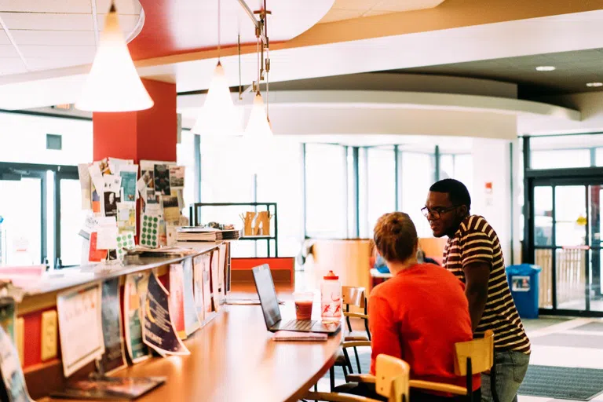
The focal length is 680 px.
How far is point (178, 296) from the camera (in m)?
2.975
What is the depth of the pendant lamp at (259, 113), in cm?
392.0
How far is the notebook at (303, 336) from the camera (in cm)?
304.5
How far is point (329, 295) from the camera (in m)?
3.457
